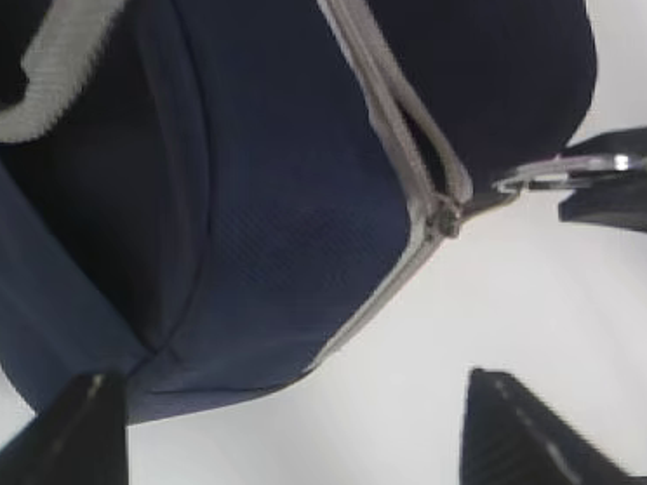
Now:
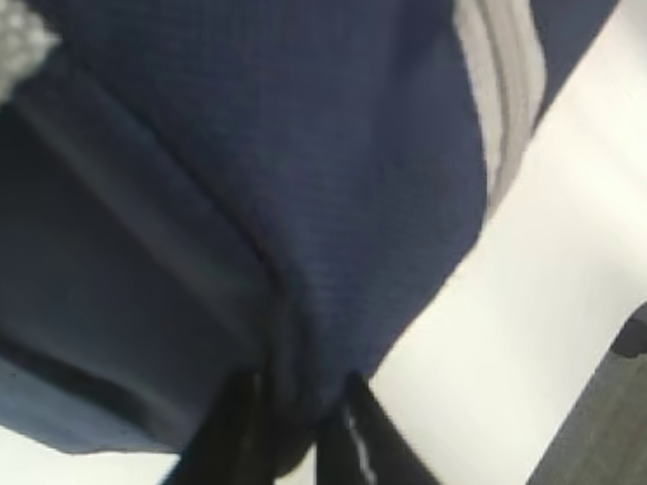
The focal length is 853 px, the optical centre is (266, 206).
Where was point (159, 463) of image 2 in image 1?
[166, 466]
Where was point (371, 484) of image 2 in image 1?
on the gripper
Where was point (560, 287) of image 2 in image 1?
hidden
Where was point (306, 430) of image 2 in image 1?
on the gripper
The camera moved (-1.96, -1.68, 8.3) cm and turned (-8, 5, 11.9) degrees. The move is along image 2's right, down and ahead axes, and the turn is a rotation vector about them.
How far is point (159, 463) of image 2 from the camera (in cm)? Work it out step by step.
Same point in image 1: (166, 466)
Lens distortion: small
Corrected for the turn = (166, 466) rotated by (8, -5, -11.9) degrees = (137, 365)
Disparity in y = 365 − 463 = -98 px
Pixels from centre = 365 − 206 = 159 px
Depth = (focal length × move down − pixels from centre × move ahead) / disparity = (853 × (-1.68) − 159 × 8.3) / (-98) = (-1433.04 − 1319.7) / (-98) = -2752.74 / (-98) = 28.1 cm
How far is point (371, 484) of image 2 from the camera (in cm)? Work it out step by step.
Same point in image 1: it moves with the camera, so can't triangulate
Depth ≈ 8.6 cm
